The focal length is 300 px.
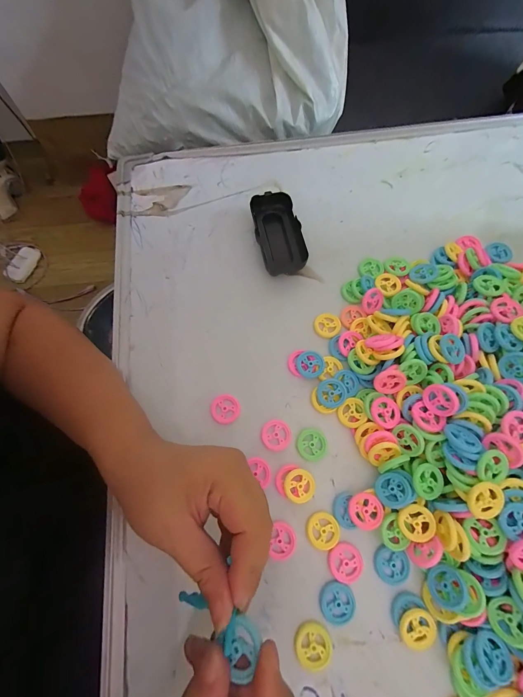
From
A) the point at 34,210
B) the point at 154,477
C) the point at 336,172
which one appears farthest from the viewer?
the point at 34,210

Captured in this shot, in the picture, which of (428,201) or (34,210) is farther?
(34,210)

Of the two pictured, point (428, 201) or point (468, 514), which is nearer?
point (468, 514)

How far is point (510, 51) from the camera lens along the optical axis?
3.574 feet

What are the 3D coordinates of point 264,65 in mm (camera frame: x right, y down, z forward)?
(5, -536, 559)

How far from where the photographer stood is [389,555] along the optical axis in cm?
26.3

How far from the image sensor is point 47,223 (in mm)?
1073

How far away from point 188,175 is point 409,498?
0.467 m

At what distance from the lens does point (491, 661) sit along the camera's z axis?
0.732ft

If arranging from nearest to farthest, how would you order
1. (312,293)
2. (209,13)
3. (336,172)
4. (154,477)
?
(154,477)
(312,293)
(336,172)
(209,13)

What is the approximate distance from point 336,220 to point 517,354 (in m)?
0.249

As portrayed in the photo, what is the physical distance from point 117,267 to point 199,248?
10.3cm

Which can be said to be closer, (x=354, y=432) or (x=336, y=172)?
(x=354, y=432)

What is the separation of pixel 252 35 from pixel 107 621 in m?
0.908

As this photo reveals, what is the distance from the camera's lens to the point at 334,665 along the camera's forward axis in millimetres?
240

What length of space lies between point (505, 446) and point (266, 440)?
0.207 m

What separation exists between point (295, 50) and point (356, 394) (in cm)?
67.3

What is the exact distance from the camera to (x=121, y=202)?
1.314 feet

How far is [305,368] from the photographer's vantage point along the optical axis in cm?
31.6

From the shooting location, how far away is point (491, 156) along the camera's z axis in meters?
0.426

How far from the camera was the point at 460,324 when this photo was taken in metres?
0.311

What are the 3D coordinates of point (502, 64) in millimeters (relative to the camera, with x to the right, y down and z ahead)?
(918, -1081, 1123)

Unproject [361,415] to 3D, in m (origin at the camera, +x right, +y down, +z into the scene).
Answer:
(0.100, 0.067, 0.294)
